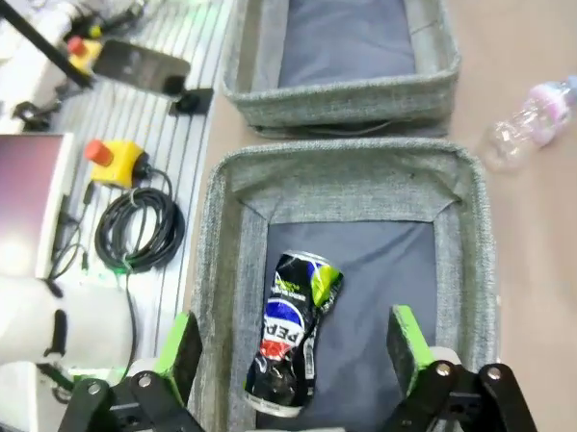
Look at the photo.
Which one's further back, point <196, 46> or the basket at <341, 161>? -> point <196, 46>
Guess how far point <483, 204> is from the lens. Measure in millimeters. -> around 229 millimeters
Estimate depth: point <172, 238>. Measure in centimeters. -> around 51.8 centimeters
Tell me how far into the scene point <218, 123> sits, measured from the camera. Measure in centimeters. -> around 40.3 centimeters
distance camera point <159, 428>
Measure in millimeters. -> around 71 millimeters
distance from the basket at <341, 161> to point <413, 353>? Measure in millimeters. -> around 215 millimeters
